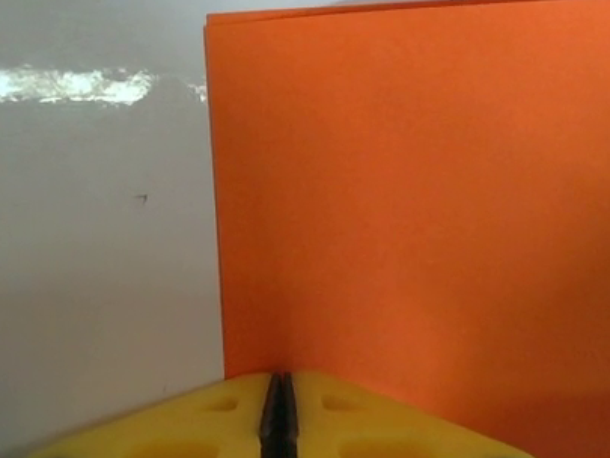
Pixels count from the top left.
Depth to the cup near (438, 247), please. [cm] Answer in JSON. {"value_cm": null}
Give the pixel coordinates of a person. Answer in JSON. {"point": null}
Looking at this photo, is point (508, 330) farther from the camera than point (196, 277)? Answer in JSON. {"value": true}
